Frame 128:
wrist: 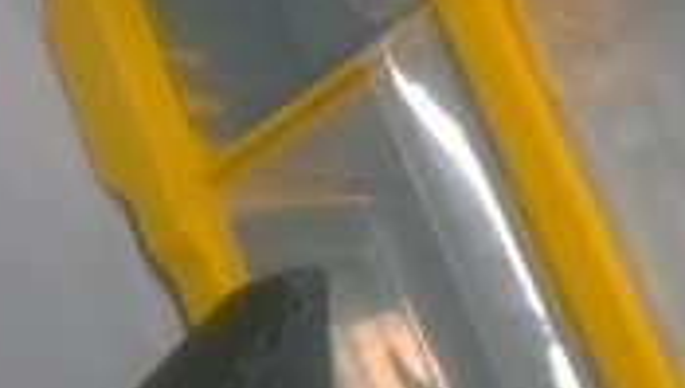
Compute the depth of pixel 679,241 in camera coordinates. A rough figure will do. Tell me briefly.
Pixel 679,241 sits about 16 cm away.

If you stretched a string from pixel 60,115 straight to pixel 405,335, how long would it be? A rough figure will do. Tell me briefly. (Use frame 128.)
I'd say 11 cm.

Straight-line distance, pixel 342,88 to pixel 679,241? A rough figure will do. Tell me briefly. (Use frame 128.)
About 9 cm, straight-line.

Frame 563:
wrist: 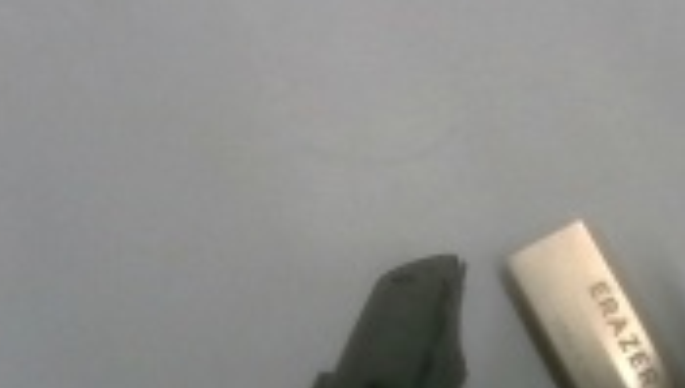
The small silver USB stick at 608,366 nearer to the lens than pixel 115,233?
yep

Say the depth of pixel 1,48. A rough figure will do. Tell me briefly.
I'd estimate 14 cm.

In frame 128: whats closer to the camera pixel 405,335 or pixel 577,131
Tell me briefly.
Should be pixel 577,131.

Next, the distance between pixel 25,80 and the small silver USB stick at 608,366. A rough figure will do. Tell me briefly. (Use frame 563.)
The distance is about 9 cm.

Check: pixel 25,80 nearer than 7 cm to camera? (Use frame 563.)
nope

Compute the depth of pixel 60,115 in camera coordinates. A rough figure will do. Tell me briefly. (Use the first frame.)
Around 25 cm.

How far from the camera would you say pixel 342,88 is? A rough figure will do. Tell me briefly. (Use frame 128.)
21 cm, roughly.

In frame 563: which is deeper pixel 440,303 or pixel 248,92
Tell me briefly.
Farther: pixel 248,92

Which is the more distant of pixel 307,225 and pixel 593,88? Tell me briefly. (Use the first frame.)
Farther: pixel 307,225

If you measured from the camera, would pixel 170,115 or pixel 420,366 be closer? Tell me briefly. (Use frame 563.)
Pretty sure it's pixel 420,366.

